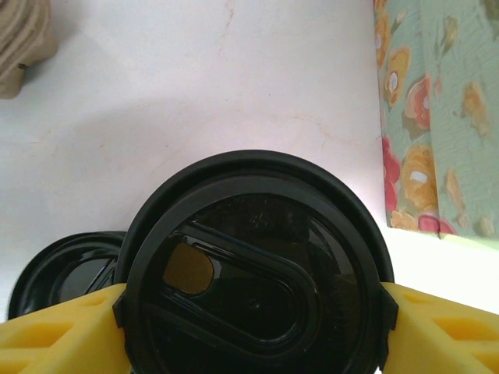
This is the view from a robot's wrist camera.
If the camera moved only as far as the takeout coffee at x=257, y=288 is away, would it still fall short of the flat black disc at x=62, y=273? yes
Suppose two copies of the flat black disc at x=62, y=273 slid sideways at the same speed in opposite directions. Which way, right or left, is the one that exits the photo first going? left
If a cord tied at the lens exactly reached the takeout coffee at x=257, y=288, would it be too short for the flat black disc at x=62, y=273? yes
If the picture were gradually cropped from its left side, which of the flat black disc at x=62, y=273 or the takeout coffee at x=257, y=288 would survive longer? the takeout coffee
